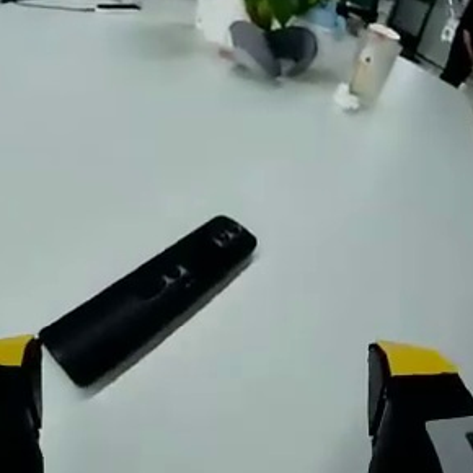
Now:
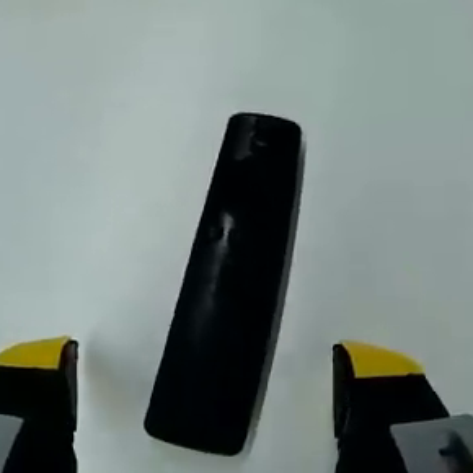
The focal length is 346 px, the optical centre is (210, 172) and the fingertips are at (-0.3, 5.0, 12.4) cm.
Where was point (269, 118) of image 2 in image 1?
[241, 227]
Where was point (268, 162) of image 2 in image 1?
[220, 246]
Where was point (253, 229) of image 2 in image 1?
[188, 285]
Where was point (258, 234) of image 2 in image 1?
[187, 289]
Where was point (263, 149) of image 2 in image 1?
[226, 243]
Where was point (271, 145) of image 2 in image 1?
[229, 238]
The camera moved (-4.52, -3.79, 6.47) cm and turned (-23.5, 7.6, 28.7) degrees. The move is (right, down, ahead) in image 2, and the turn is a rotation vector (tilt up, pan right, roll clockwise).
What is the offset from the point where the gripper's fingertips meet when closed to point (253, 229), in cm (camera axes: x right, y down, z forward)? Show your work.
Same point in image 1: (188, 285)
Lens distortion: small
Corrected for the turn = (188, 285) rotated by (23.5, -7.6, -28.7) degrees = (166, 153)
Shift in x = 166 - 253 = -87 px
Pixels from centre = 166 - 210 = -44 px
Depth = (focal length * move right - pixels from centre * move ahead) / shift = (346 * (-4.52) - (-44) * 6.47) / (-87) = (-1563.92 - (-284.68)) / (-87) = -1279.24 / (-87) = 14.7 cm
Right of the camera = (x - centre x) * depth / focal length = (253 - 210) * 14.7 / 346 = 1.8 cm
Down from the camera = (y - centre y) * depth / focal length = (229 - 172) * 14.7 / 346 = 2.4 cm
Offset = (right, down, depth) - fingertips = (1.8, 2.4, 14.7) - (-0.3, 5.0, 12.4) = (2.1, -2.6, 2.3) cm
If I closed now, would that point be between the fingertips? no
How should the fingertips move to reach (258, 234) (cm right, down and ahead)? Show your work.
Same point in image 1: (187, 289)
Lens distortion: small
Corrected for the turn = (187, 289) rotated by (23.5, -7.6, -28.7) degrees = (167, 157)
Shift in x = 167 - 258 = -91 px
Pixels from centre = 167 - 210 = -43 px
Depth = (focal length * move right - pixels from centre * move ahead) / shift = (346 * (-4.52) - (-43) * 6.47) / (-91) = (-1563.92 - (-278.21)) / (-91) = -1285.71 / (-91) = 14.1 cm
Right of the camera = (x - centre x) * depth / focal length = (258 - 210) * 14.1 / 346 = 2.0 cm
Down from the camera = (y - centre y) * depth / focal length = (234 - 172) * 14.1 / 346 = 2.5 cm
Offset = (right, down, depth) - fingertips = (2.0, 2.5, 14.1) - (-0.3, 5.0, 12.4) = (2.3, -2.5, 1.7) cm
If I closed now, would that point be between the fingertips? no
